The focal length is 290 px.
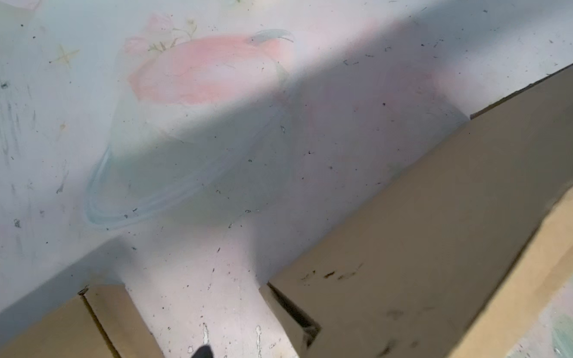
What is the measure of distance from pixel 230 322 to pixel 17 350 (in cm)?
14.4

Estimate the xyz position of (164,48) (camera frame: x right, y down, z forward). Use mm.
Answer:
(-134, -133, 326)

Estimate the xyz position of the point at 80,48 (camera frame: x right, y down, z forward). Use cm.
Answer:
(-22.0, -13.0, 31.9)

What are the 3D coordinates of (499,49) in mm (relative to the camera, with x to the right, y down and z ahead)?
(267, -150, 362)

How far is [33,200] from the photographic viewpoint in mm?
271

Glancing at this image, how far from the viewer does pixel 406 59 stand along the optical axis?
0.347 m

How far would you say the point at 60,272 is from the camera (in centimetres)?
25.6

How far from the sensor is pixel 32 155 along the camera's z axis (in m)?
0.283

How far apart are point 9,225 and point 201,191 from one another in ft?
0.555

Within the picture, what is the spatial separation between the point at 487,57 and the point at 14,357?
20.58 inches

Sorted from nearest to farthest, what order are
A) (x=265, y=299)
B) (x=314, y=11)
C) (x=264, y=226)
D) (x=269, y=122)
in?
(x=265, y=299), (x=264, y=226), (x=269, y=122), (x=314, y=11)

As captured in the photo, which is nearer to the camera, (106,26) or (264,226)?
(264,226)

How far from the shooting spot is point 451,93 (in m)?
0.339

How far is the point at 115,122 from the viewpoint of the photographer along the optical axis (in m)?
0.298

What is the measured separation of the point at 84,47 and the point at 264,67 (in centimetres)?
19.2

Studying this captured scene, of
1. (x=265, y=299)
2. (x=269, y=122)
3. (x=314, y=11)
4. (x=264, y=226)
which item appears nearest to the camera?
(x=265, y=299)

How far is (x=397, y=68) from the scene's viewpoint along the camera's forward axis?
343 mm

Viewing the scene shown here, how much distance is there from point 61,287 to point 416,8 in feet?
1.563

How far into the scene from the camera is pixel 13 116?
29.3 cm

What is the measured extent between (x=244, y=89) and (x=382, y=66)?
6.43 inches

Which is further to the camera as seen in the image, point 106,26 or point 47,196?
point 106,26

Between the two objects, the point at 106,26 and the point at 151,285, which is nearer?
the point at 151,285

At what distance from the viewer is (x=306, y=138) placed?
1.011ft
